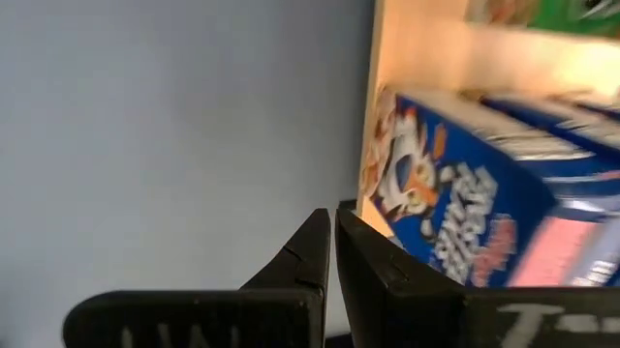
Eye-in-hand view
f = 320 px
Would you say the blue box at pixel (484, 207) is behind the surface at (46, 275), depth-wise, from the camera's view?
No
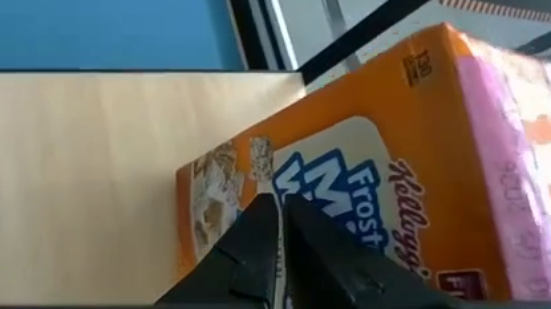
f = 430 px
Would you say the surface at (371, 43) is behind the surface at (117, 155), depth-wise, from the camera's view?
Yes
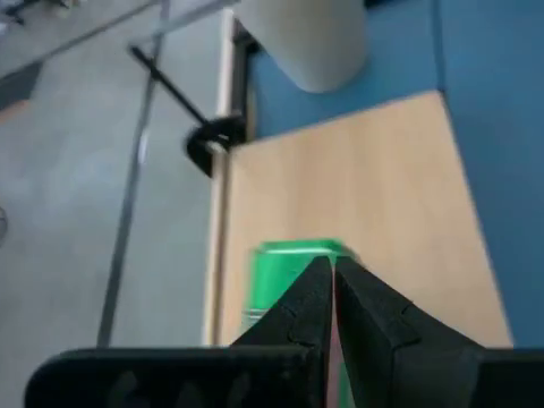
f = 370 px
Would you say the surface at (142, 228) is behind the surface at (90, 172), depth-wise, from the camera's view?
No
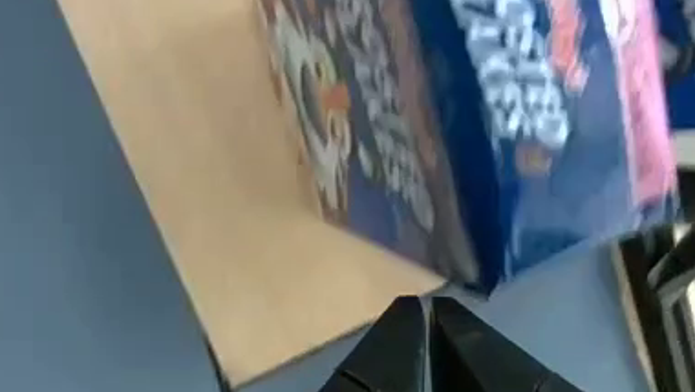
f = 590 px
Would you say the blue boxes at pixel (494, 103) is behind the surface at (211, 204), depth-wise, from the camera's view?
No
